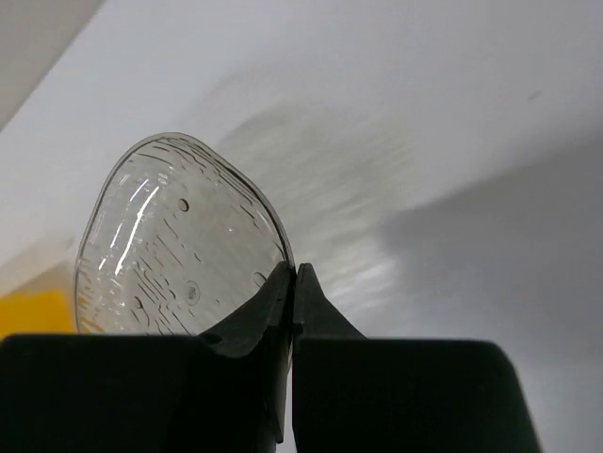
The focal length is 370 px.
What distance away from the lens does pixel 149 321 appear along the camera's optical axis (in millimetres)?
190

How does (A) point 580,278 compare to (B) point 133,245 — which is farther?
(B) point 133,245

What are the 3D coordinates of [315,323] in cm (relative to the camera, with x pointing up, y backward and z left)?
(-2.3, -8.5, -0.1)

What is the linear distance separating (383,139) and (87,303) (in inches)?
7.23

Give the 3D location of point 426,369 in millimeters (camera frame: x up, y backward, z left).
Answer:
(-12, -32, -10)

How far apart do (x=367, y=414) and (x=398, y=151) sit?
0.545 ft

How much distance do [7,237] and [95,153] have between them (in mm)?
194

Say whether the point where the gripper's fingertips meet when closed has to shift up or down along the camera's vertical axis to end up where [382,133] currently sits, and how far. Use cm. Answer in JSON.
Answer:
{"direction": "up", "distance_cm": 6.4}

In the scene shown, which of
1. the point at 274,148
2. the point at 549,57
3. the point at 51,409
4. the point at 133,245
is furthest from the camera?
the point at 274,148

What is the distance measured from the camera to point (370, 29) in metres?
0.183

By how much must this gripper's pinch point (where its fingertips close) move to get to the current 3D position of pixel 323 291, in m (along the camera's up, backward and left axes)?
(-0.019, -0.061, -0.014)

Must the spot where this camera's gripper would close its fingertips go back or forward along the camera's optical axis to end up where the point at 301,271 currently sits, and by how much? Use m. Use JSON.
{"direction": "back", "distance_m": 0.019}

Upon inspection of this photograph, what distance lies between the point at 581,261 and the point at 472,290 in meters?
0.045

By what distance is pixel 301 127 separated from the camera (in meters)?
0.207

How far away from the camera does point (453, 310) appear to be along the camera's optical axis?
0.580 feet

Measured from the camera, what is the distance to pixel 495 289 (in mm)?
167

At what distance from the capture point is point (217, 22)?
0.229 meters

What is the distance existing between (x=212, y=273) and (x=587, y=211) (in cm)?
16.2

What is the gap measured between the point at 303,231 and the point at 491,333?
0.108 m

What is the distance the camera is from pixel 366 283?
0.648ft

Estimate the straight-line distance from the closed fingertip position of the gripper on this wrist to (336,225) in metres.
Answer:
0.060

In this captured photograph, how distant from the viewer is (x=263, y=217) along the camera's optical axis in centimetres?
16.3

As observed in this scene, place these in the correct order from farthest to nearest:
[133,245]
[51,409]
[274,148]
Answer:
[274,148] → [133,245] → [51,409]

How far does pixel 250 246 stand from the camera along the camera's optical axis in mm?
164

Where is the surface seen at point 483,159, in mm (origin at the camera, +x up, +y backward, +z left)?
(28, -164, -78)

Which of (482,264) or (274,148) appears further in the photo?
(274,148)

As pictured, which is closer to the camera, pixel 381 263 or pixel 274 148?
pixel 381 263
